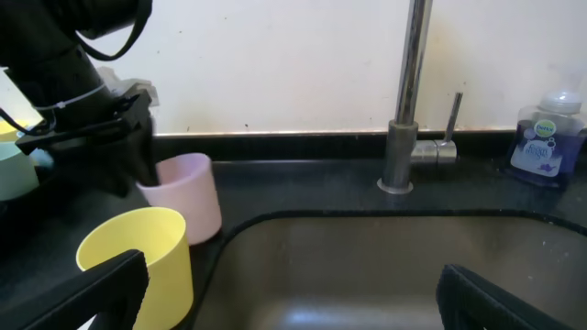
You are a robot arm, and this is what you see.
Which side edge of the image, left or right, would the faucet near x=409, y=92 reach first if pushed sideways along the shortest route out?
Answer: Right
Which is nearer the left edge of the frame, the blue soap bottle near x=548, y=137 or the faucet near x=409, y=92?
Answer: The faucet
